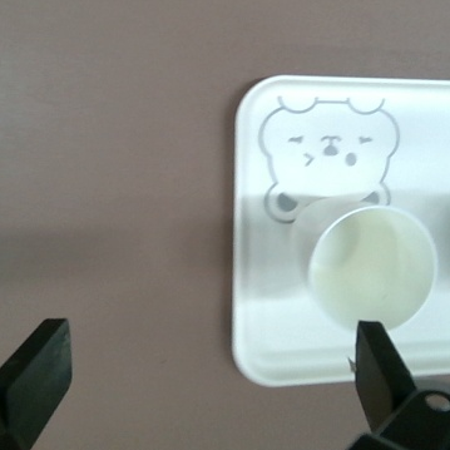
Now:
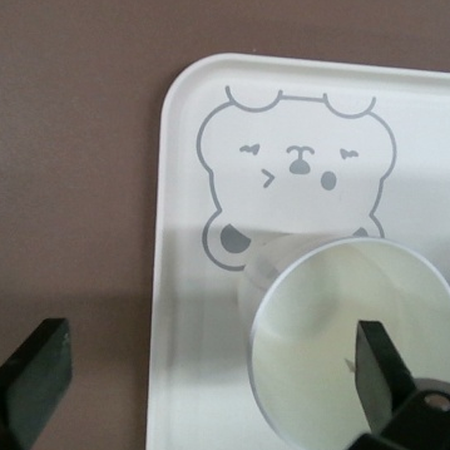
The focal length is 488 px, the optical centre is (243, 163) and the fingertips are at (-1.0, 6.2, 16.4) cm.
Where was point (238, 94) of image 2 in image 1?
[287, 101]
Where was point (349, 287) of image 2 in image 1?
[365, 234]
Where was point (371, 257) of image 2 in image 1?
[380, 217]
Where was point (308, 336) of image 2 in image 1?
[339, 264]
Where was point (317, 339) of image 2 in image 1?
[345, 266]
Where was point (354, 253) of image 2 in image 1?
[368, 215]
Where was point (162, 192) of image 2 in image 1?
[238, 172]
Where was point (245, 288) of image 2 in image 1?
[294, 235]
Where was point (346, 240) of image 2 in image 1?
[363, 208]
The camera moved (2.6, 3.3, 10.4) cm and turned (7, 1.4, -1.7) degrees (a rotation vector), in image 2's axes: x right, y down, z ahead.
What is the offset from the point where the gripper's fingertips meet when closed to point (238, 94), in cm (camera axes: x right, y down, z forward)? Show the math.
In image 1: (287, 101)
Lens distortion: small
Corrected for the turn = (287, 101) rotated by (-7, -1.4, 1.7) degrees = (276, 162)
Shift in y = 162 − 94 = 68 px
Pixels from centre = 162 − 163 = -1 px
Depth = (focal length × move down − pixels from centre × move ahead) / shift = (488 × 3.3 − (-1) × 10.4) / 68 = (1610.4 − (-10.4)) / 68 = 1620.8 / 68 = 23.8 cm
Right of the camera = (x − centre x) × depth / focal length = (238 − 243) × 23.8 / 488 = -0.2 cm
Down from the camera = (y − centre y) × depth / focal length = (94 − 163) × 23.8 / 488 = -3.4 cm
Offset = (right, down, depth) − fingertips = (-0.2, -3.4, 23.8) − (-1.0, 6.2, 16.4) = (0.8, -9.6, 7.4) cm
Is that point where the fingertips would close? no
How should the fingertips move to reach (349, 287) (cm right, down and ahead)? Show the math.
In image 1: (365, 234)
Lens distortion: small, but there's too little parallax to triangulate reliably
Depth ≈ 24.0 cm
Right of the camera = (x − centre x) × depth / focal length = (349 − 243) × 24.0 / 488 = 5.2 cm
Down from the camera = (y − centre y) × depth / focal length = (287 − 163) × 24.0 / 488 = 6.1 cm
Offset = (right, down, depth) − fingertips = (5.2, 6.1, 24.0) − (-1.0, 6.2, 16.4) = (6.2, -0.1, 7.6) cm
Is that point where the fingertips would close? no
